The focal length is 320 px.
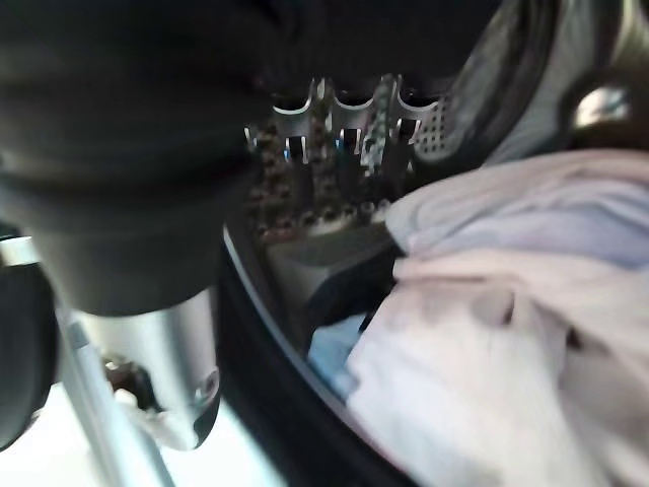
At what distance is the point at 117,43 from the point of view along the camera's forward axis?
0.130 feet

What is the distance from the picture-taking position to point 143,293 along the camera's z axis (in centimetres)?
6.5

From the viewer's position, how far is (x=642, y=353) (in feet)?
0.344

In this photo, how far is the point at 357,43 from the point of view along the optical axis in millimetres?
60

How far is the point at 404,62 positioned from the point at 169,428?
0.345ft

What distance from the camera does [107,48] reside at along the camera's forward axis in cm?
4.0

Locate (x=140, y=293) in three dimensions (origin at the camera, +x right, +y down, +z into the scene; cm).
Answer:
(-3.4, 0.7, 6.5)

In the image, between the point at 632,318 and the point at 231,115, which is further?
the point at 632,318

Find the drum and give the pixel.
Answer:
(274, 193)

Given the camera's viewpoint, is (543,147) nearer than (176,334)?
No

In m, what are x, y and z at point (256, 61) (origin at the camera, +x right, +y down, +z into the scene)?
(-0.009, -0.033, 0.053)

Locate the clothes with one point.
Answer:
[508, 324]

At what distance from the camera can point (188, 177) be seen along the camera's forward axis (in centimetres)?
5.6

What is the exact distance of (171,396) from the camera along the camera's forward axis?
81 mm

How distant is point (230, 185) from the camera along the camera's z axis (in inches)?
2.41

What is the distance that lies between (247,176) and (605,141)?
0.191 meters

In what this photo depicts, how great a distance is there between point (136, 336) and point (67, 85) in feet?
0.162

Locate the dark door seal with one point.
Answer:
(274, 376)
